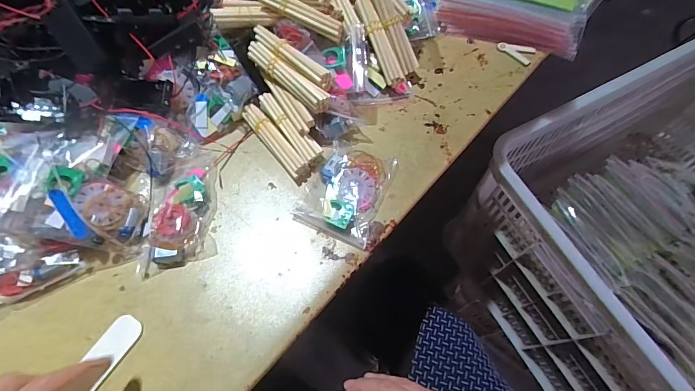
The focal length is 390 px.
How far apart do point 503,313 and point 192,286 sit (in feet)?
1.925

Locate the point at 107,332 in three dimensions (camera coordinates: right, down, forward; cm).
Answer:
(-20.9, 12.0, 33.7)

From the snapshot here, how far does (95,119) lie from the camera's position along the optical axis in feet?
1.301

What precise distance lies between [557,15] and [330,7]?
270 mm

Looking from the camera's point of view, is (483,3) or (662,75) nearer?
(483,3)

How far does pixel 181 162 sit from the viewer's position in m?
0.410

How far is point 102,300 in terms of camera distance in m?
0.350

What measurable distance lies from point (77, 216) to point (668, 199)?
33.86 inches

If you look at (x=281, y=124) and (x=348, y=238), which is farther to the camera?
(x=281, y=124)

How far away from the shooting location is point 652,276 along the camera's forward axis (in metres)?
0.581

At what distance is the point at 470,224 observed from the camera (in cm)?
68.9

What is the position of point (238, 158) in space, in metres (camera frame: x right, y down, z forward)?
(-0.118, -0.040, 0.415)

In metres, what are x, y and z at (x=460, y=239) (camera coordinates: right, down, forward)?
(0.219, 0.086, 0.750)

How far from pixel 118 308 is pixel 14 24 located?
278mm

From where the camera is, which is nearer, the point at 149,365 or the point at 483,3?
the point at 149,365

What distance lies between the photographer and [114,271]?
36.2cm

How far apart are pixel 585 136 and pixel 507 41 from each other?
0.338 metres

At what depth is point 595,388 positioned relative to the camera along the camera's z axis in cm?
54.9

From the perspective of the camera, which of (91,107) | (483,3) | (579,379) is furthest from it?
(579,379)

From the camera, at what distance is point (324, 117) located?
0.409 metres

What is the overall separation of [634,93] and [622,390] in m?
0.464

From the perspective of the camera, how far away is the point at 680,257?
613 mm

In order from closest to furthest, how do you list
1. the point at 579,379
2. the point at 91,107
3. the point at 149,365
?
the point at 149,365 → the point at 91,107 → the point at 579,379
